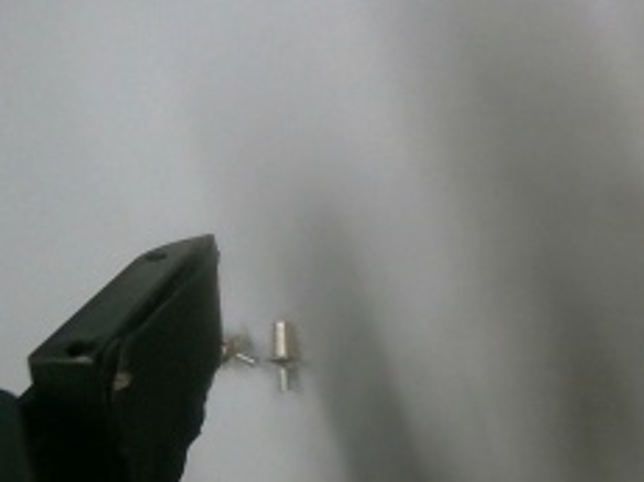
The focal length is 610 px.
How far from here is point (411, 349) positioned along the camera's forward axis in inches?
6.13

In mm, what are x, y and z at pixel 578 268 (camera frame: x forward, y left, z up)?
(157, -69, -8)

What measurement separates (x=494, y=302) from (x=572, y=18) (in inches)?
3.26

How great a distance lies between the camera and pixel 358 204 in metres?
0.16

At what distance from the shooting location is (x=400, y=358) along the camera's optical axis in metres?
0.16

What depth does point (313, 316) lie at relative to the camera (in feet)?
0.52

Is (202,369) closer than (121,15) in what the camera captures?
Yes

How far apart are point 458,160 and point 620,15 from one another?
0.208 ft

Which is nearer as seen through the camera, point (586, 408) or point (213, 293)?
point (213, 293)

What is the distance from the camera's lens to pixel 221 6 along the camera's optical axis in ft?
0.54

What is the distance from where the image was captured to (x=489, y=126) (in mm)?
161

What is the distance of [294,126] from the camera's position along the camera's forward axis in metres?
0.16

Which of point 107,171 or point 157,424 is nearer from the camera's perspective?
point 157,424

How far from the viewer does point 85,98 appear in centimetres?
16.3

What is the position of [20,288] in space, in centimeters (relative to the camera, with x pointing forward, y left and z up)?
(15.9, 7.4, -1.2)

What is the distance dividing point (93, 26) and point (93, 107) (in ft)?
0.07

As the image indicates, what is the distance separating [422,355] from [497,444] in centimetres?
3.0

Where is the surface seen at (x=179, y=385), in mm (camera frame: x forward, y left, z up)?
(85, 19, -20)

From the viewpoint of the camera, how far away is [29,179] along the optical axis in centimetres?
16.1

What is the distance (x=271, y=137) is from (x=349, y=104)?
23mm

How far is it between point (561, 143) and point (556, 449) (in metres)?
0.08
